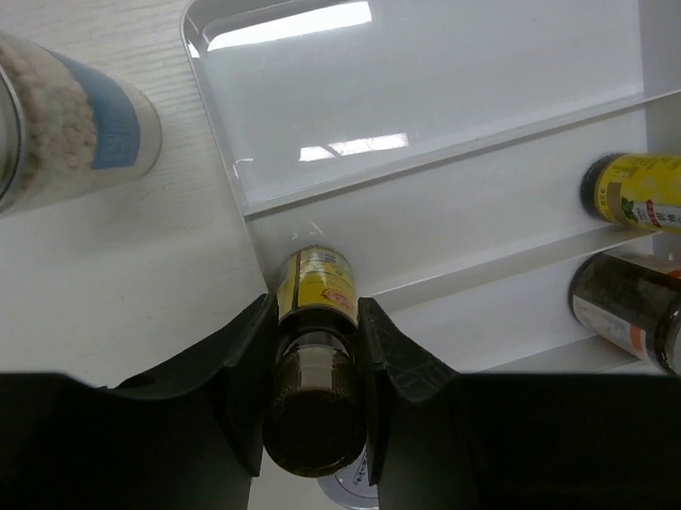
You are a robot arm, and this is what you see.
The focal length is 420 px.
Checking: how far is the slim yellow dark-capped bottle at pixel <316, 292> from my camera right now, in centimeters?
That's 16.5 cm.
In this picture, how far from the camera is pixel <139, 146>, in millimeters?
Approximately 197 mm.
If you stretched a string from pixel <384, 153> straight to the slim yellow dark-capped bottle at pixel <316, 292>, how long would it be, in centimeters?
It's about 12.0 cm.
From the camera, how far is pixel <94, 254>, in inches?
The camera is 9.7 in from pixel <94, 254>.
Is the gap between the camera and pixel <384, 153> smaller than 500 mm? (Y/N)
Y
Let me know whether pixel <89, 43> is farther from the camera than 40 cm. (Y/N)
N
